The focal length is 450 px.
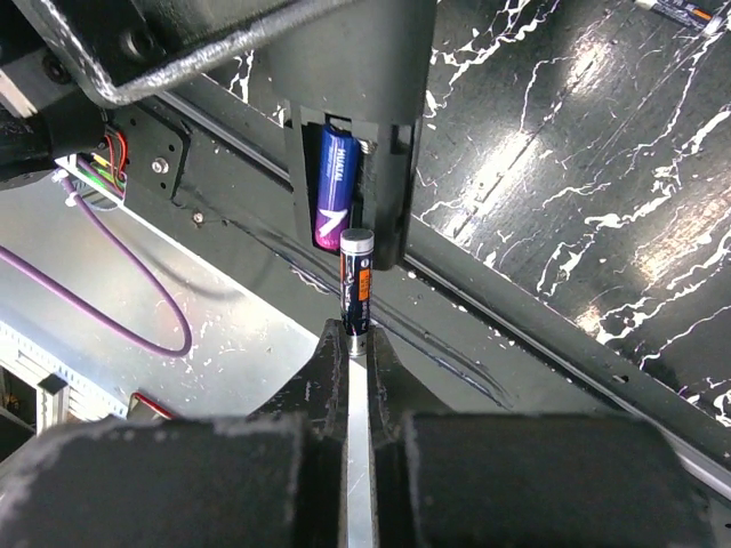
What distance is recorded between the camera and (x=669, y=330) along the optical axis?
321mm

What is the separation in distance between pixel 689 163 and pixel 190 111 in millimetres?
365

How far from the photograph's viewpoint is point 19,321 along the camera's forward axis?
0.631 m

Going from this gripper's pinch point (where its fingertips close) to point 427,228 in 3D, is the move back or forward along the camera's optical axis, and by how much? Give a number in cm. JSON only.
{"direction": "forward", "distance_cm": 20.1}

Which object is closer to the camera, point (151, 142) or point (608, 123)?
point (608, 123)

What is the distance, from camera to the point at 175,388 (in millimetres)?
573

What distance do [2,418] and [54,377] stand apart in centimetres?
221.9

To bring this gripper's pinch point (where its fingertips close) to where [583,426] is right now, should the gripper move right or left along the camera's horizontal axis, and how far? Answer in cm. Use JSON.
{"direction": "right", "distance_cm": 1.8}

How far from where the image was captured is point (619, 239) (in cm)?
30.2

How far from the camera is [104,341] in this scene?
1.906 ft

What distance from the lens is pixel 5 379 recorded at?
2.147m

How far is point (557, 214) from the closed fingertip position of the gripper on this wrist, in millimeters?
215

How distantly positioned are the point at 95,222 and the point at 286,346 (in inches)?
9.25

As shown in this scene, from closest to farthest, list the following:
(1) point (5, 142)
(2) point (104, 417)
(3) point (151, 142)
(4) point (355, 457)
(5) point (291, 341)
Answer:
1. (1) point (5, 142)
2. (3) point (151, 142)
3. (5) point (291, 341)
4. (4) point (355, 457)
5. (2) point (104, 417)

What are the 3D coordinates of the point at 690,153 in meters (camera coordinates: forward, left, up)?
(0.264, -0.191, 0.075)

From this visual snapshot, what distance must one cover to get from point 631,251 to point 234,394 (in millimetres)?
438

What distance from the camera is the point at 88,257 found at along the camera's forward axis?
19.76 inches

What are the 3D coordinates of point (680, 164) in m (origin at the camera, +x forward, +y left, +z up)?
(0.268, -0.188, 0.069)

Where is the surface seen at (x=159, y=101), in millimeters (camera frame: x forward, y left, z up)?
(369, 175, 148)

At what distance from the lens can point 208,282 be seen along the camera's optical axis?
45.6 cm

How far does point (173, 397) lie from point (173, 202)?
0.966 feet

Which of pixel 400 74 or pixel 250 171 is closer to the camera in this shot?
pixel 400 74

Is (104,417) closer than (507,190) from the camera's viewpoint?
No

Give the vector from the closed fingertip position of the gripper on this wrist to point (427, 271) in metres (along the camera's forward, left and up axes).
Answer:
(0.226, -0.050, 0.026)

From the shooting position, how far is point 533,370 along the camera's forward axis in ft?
1.232

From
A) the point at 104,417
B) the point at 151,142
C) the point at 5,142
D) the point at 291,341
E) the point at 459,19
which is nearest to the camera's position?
the point at 459,19

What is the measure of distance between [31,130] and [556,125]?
364 mm
